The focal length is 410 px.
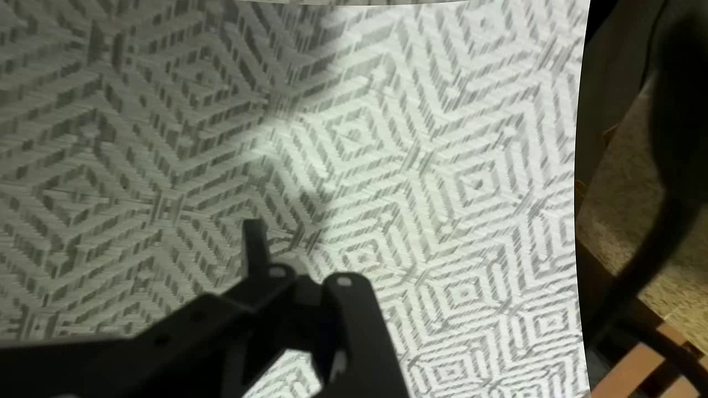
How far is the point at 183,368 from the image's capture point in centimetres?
8.2

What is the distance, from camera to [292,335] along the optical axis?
0.117m

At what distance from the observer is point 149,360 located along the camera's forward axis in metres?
0.080

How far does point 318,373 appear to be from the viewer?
0.098 meters

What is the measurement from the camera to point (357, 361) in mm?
81

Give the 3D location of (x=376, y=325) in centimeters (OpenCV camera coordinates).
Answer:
(0.5, 2.8, 9.1)

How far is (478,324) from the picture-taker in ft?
0.640

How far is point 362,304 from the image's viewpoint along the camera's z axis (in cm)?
9.7

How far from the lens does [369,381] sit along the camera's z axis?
0.258ft

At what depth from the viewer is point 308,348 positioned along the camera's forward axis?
0.098m
